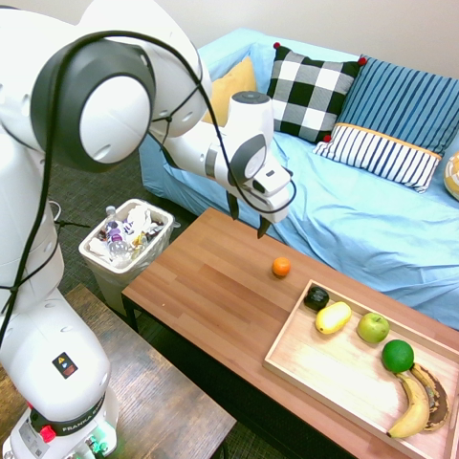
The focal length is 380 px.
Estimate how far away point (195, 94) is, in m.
0.45
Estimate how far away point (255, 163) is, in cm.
68.5
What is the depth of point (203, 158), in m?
0.68
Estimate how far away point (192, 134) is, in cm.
68.7
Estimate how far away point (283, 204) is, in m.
0.78
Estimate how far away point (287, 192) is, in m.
0.77
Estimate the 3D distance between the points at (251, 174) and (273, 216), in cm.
14.8
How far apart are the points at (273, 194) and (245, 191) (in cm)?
8.9
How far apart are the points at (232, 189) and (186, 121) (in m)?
0.41
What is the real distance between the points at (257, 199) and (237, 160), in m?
0.19
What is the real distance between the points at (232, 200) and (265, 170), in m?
0.17
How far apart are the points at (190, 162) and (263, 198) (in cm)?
19.4
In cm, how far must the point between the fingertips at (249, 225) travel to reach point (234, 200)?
7.5
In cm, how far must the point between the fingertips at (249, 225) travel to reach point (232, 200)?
7.7
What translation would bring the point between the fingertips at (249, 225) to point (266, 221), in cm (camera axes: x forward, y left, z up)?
-8.1, -2.4, 0.8
